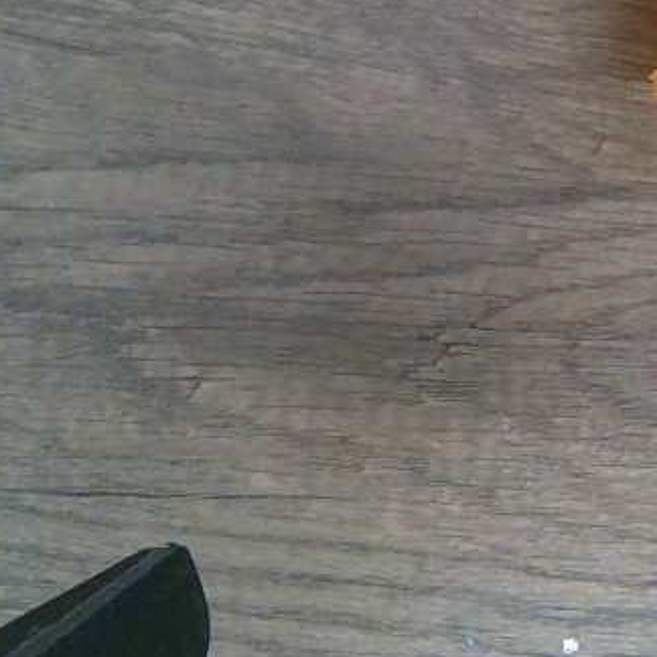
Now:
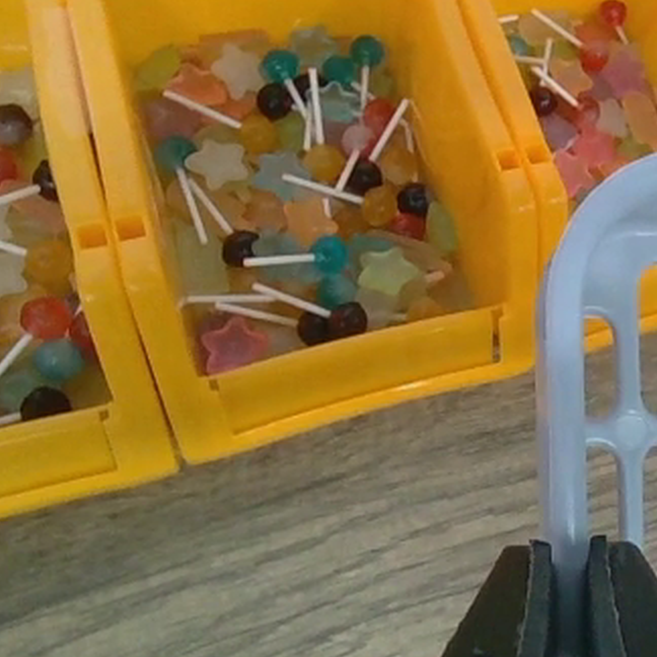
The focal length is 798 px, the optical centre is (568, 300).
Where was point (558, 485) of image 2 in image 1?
moved
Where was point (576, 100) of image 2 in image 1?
out of view
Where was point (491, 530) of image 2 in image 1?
out of view
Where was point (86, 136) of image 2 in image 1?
out of view
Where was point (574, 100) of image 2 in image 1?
out of view
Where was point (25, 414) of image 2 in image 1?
out of view
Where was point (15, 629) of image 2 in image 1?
out of view
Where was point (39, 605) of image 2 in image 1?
out of view
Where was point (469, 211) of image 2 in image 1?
out of view
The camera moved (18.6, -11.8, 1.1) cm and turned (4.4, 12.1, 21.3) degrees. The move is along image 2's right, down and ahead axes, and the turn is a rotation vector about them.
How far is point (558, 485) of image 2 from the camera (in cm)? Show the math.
In image 1: it moved, so can't triangulate
Depth by eye ≈ 8.6 cm
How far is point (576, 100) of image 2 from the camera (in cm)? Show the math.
In image 1: out of view, so can't triangulate
Depth by eye ≈ 35.4 cm
